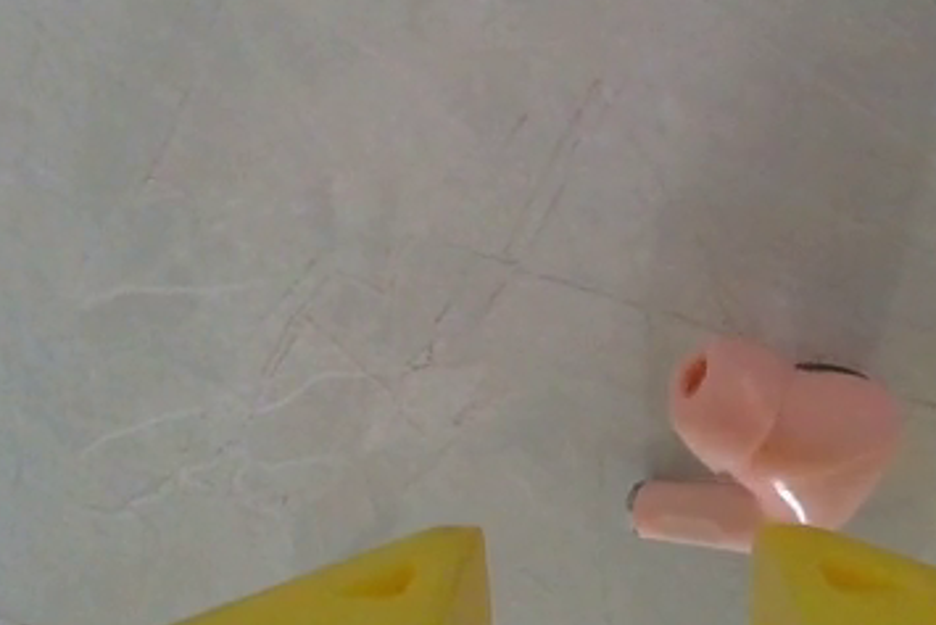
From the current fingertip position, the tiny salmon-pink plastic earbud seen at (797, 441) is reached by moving 2 centimetres right, 0 centimetres up and 1 centimetre forward.
